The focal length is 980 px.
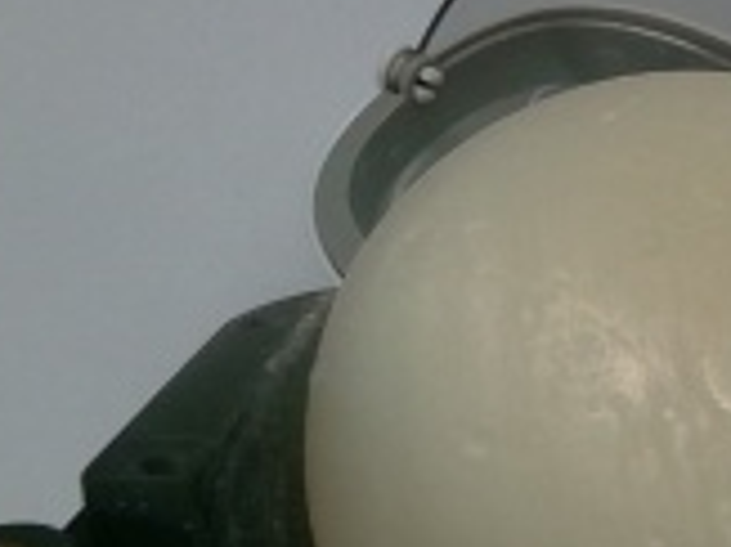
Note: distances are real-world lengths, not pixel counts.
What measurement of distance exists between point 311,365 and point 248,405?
0.010 meters

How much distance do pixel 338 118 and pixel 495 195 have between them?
0.165 metres

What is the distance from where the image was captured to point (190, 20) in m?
0.276

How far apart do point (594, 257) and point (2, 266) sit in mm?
206

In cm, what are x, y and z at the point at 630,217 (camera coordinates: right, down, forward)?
(2.1, -0.4, 7.5)

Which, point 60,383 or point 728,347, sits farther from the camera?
point 60,383

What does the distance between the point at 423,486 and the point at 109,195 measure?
19.5 cm

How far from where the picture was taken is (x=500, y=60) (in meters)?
0.177

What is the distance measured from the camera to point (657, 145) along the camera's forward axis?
79 millimetres

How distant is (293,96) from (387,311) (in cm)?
17.7

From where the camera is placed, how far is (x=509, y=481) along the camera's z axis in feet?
0.229

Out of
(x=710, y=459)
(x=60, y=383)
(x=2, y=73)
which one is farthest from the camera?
(x=2, y=73)

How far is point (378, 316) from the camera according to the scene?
0.080m

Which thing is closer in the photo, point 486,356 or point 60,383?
point 486,356

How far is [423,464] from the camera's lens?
74mm

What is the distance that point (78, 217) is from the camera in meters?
0.254

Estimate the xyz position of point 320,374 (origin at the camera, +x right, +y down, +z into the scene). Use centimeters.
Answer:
(-0.3, 0.8, 8.5)

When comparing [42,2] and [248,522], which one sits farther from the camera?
[42,2]

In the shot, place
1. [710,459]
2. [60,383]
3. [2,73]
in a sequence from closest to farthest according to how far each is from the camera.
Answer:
[710,459]
[60,383]
[2,73]

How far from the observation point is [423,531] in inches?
2.86

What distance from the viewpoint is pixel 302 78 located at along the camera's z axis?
0.826 ft

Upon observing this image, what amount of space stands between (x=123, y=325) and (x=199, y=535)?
17.0 centimetres

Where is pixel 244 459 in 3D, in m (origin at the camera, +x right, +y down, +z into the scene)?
(-0.008, 0.014, 0.074)
